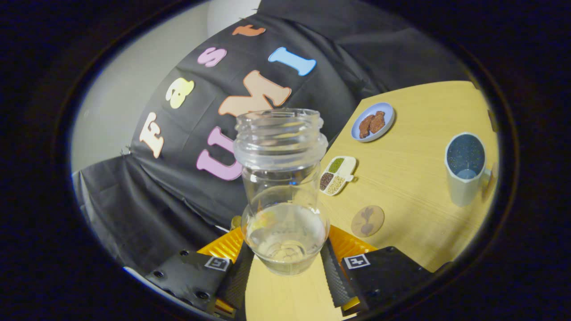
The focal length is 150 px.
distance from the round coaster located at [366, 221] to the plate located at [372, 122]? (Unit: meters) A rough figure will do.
0.39 meters
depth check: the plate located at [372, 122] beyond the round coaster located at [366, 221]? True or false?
True
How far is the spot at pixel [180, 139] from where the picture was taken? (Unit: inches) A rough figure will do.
26 inches
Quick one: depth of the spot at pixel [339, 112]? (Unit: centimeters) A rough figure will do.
70 centimeters
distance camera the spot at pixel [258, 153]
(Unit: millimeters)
68 millimeters
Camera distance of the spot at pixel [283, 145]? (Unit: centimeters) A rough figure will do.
7 centimeters
